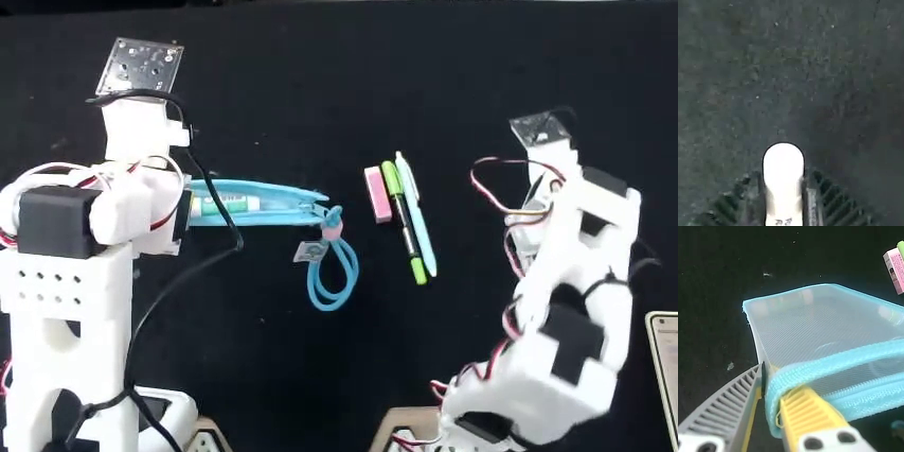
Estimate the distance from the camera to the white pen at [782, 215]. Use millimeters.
129 mm
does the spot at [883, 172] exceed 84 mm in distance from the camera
Yes
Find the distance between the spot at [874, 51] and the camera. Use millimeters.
130 mm
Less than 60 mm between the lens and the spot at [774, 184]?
No
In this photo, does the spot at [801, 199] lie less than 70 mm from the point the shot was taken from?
No
